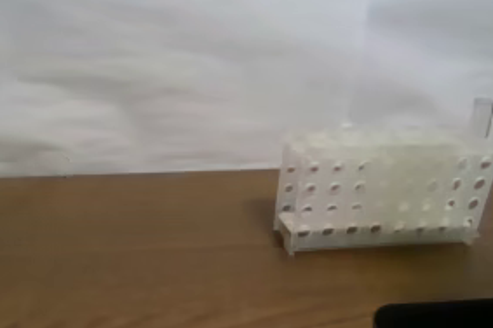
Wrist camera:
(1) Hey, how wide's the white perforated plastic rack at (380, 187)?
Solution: Roughly 0.100 meters
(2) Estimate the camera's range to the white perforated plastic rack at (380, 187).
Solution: Roughly 0.476 meters
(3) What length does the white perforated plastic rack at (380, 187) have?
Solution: Roughly 0.185 meters
